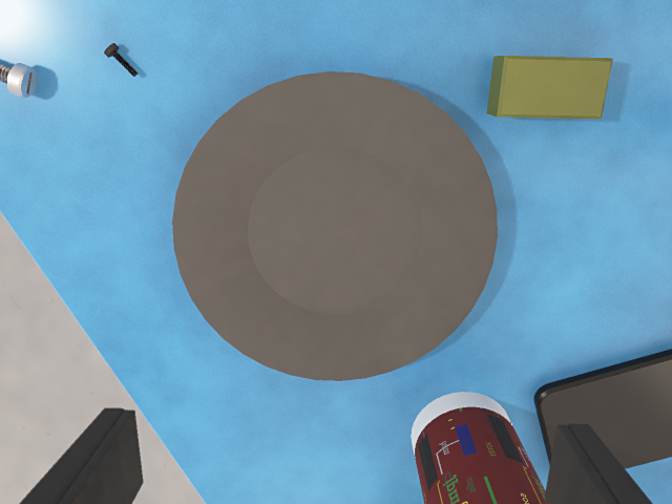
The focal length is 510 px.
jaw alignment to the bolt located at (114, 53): 11 centimeters left and 8 centimeters up
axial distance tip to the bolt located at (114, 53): 18 centimeters
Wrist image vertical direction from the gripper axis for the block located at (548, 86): up
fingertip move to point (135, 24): 10 centimeters left, 9 centimeters up and 18 centimeters forward
